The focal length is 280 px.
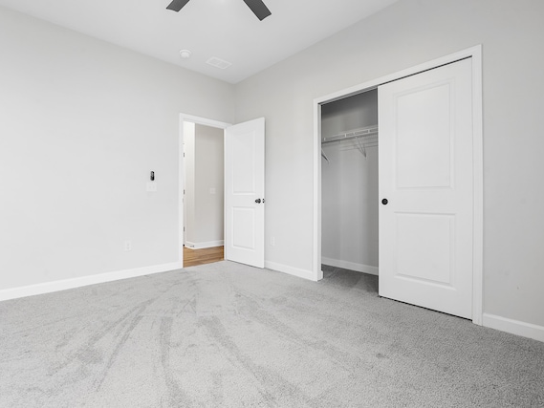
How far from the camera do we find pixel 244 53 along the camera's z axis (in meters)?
3.56

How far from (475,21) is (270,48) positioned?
2.10 meters

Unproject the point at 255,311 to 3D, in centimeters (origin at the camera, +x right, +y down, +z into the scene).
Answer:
(-14, 92, 236)

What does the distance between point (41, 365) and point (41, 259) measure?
1.68 metres

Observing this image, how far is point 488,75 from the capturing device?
2164 mm

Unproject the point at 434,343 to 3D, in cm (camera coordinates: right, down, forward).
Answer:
(108, 93, 188)

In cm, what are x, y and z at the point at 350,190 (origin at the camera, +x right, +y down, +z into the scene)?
(109, -19, 392)

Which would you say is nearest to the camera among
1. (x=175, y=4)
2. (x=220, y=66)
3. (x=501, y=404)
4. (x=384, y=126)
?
(x=501, y=404)

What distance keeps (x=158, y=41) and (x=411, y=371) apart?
13.0 feet

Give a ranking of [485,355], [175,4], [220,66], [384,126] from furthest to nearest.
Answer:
[220,66], [384,126], [175,4], [485,355]

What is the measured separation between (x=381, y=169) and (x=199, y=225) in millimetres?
3873

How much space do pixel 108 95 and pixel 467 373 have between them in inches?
162

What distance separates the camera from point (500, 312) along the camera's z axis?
6.93 ft

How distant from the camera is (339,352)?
175 centimetres

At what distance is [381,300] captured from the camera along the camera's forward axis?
8.84 feet

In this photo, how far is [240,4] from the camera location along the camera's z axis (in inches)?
104

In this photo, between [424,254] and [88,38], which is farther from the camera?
[88,38]

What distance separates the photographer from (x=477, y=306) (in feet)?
7.22

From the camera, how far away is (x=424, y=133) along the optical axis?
2505 mm

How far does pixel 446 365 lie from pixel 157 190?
343 cm

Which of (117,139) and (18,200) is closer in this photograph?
(18,200)

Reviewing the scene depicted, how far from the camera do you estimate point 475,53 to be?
221cm

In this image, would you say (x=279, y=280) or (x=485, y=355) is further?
(x=279, y=280)
